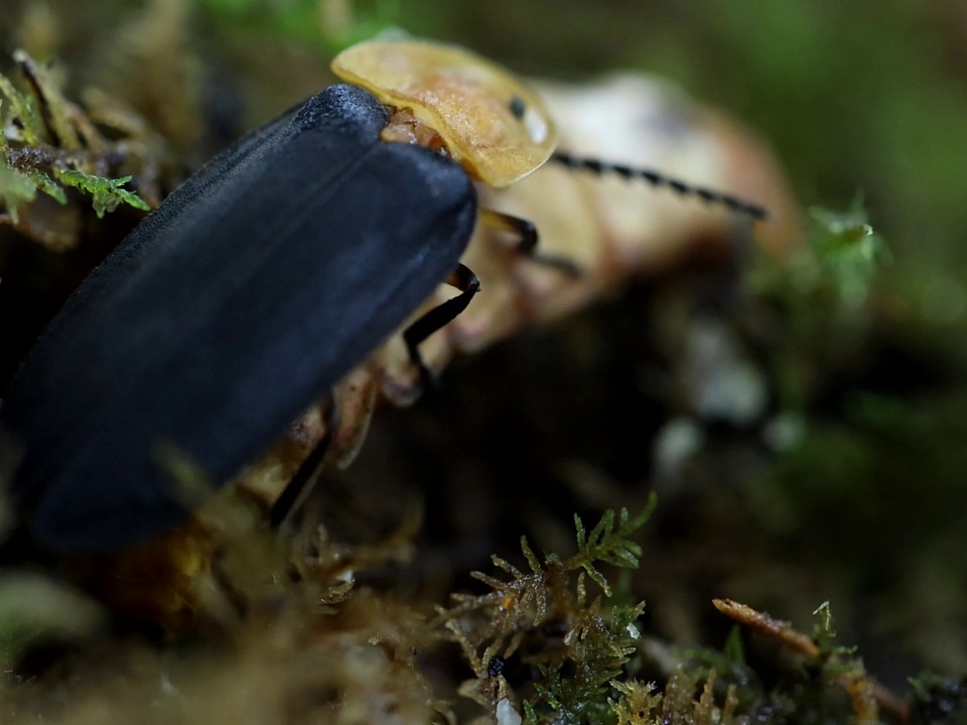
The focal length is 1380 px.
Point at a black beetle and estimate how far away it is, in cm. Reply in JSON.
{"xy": [267, 289], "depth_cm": 3.0}
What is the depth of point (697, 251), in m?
0.044
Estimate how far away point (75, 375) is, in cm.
3.0
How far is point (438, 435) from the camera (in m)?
0.040
